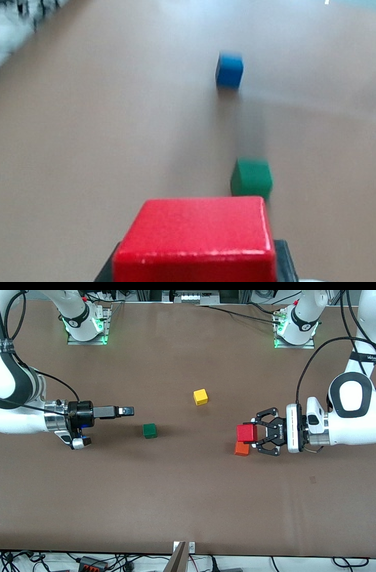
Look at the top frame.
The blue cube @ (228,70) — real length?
I make the blue cube @ (228,70) about 3.0 inches.
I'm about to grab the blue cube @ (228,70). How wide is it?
2.1 inches or so.
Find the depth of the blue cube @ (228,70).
Close to 32.7 inches.
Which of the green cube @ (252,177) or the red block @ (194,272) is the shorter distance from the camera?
The red block is nearer the lens.
